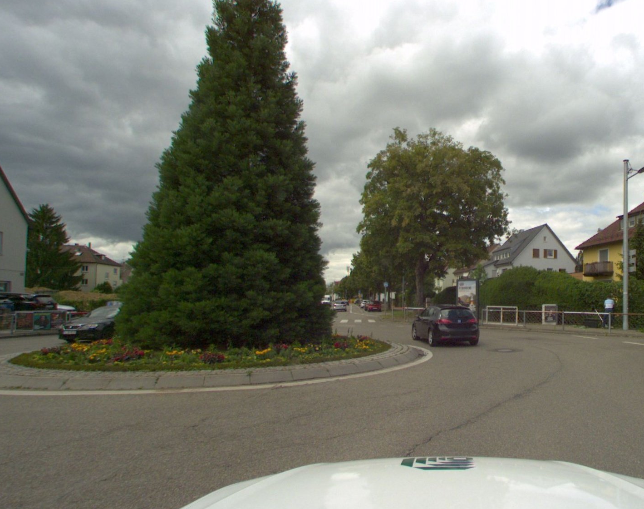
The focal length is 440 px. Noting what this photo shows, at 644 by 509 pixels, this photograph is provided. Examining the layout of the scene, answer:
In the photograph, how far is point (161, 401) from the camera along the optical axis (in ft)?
24.3

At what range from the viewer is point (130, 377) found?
8.74 m

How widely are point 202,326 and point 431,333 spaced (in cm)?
745

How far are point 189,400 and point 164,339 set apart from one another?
14.6 ft

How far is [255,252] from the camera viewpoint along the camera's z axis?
1181 centimetres

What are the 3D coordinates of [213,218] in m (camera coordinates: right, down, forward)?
(-2.48, -0.82, 11.90)

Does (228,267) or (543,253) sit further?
(543,253)

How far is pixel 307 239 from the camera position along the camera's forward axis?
43.4ft

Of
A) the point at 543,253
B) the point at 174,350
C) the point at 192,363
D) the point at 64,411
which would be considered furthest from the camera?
the point at 543,253

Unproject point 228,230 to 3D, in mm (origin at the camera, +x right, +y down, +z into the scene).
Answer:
(-2151, -542, 11940)

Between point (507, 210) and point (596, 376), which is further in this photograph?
point (507, 210)

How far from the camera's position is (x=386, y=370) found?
31.3 ft

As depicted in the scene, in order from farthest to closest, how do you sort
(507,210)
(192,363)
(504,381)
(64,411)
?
(507,210), (192,363), (504,381), (64,411)

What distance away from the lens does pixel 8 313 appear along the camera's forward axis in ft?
83.0

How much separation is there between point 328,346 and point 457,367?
3679 mm

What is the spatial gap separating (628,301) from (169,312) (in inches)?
789

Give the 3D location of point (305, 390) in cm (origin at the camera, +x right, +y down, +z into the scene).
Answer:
(-23, 228, 761)

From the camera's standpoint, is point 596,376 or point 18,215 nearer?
point 596,376

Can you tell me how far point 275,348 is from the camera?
36.6ft

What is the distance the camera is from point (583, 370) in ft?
27.9

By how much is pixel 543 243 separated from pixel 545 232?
5.45ft

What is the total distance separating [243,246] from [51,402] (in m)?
5.74

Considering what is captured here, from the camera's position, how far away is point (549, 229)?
57.4 m
